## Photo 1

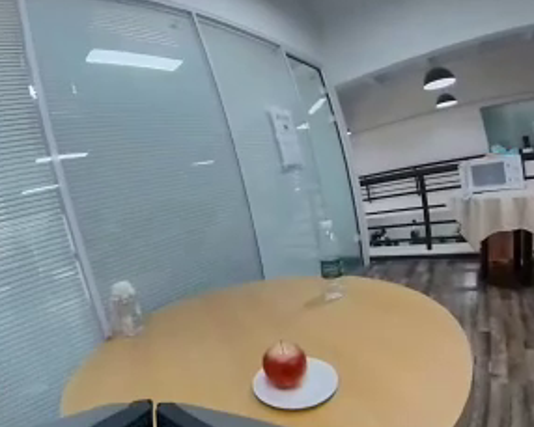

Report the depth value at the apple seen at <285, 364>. Roughly 45.2 centimeters
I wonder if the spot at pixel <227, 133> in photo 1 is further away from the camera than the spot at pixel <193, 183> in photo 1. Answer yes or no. Yes
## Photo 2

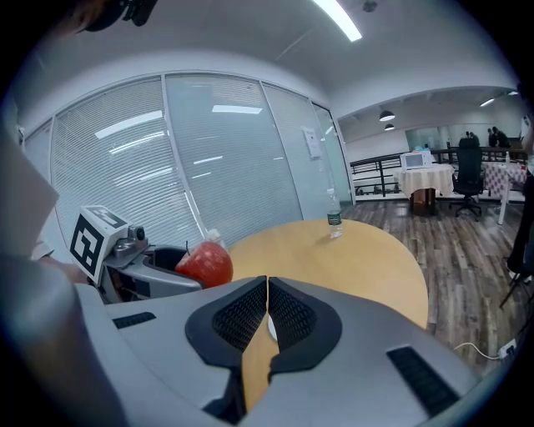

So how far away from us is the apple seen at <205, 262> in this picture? Roughly 13.1 centimeters
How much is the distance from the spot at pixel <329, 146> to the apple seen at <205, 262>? Roughly 252.2 centimeters
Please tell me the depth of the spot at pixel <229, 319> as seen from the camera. Roughly 6.1 centimeters
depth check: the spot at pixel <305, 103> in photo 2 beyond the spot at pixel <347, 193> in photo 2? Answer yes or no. No
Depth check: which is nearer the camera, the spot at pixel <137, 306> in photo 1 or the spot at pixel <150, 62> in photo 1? The spot at pixel <137, 306> in photo 1
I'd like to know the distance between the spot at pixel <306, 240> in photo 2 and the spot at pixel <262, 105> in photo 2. Roughly 142.5 centimeters
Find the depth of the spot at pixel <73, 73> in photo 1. Roughly 95.2 centimeters
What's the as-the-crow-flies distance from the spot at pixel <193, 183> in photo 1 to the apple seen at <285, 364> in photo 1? Roughly 109.8 centimeters
